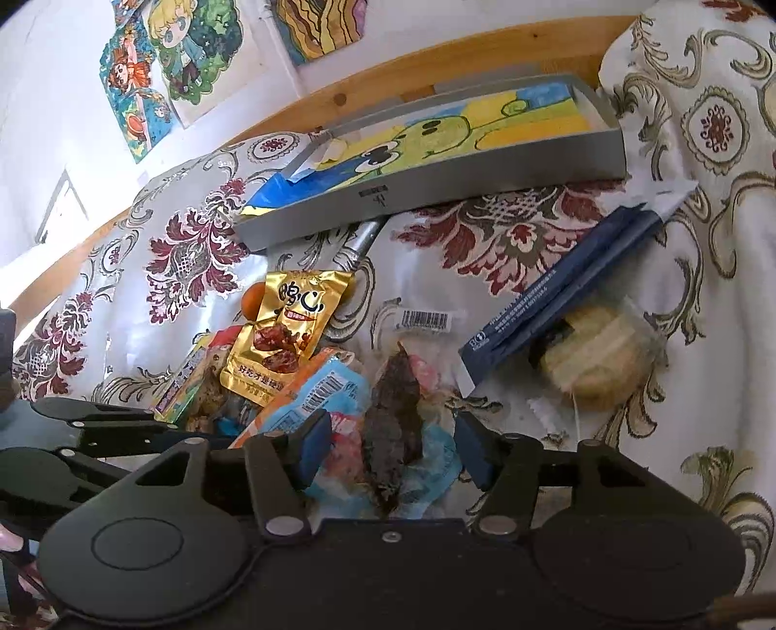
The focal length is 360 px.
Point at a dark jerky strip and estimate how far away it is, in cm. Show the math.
Location: (391, 422)
Edge pixels: (362, 431), (421, 431)
Size in the image = 421 − 362 = 59 px
True size ≈ 2.5 cm
Depth = focal length × true size / size in the image = 360 × 2.5 / 59 = 15.3 cm
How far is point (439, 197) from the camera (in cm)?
24.5
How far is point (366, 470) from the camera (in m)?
0.14
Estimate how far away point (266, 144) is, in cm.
42.7
